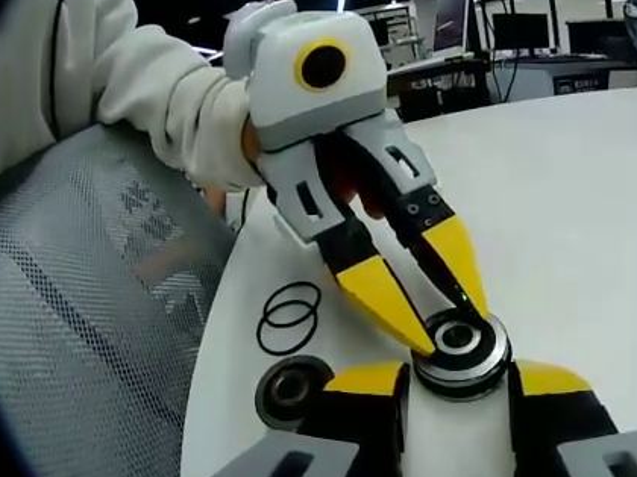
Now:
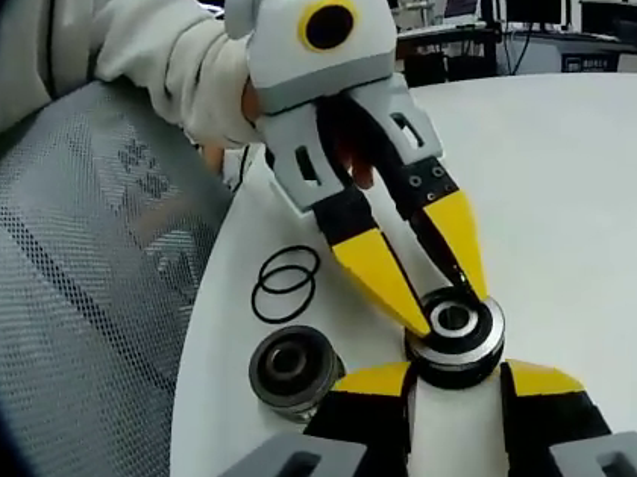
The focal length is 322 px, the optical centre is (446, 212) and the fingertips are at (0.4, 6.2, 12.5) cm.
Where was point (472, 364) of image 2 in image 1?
[478, 379]
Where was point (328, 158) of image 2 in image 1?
[328, 192]
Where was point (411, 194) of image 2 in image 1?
[410, 221]
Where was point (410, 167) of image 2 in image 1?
[407, 196]
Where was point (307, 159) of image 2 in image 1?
[308, 194]
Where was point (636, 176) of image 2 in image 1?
[629, 189]
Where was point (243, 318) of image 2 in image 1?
[249, 351]
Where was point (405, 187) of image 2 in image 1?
[404, 215]
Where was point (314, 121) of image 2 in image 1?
[313, 158]
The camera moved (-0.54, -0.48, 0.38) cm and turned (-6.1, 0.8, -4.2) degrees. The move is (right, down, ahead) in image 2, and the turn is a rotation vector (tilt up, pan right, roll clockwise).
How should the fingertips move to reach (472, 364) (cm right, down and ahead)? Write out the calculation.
Same point in image 1: (478, 379)
Lens distortion: too large to triangulate
Estimated depth ≈ 11.3 cm
Right of the camera ≈ 1.0 cm
Down from the camera ≈ 5.8 cm
From the fingertips = (right, down, depth) - fingertips = (1.0, 5.8, 11.3) - (0.4, 6.2, 12.5) = (0.6, -0.4, -1.2) cm
Between the fingers? yes
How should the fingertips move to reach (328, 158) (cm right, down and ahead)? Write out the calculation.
Same point in image 1: (328, 192)
Lens distortion: too large to triangulate
Estimated depth ≈ 13.7 cm
Right of the camera ≈ -5.4 cm
Down from the camera ≈ -2.5 cm
From the fingertips = (right, down, depth) - fingertips = (-5.4, -2.5, 13.7) - (0.4, 6.2, 12.5) = (-5.8, -8.7, 1.2) cm
Between the fingers? no
